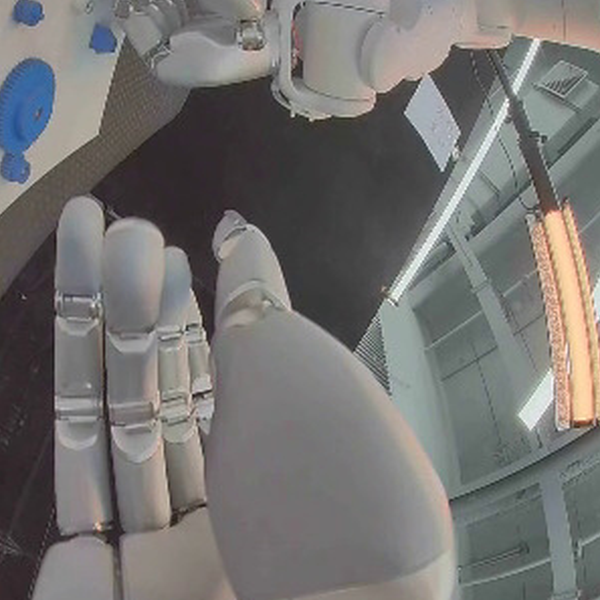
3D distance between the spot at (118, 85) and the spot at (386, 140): 104 cm
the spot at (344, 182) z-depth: 107 cm
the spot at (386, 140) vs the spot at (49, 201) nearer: The spot at (49, 201)
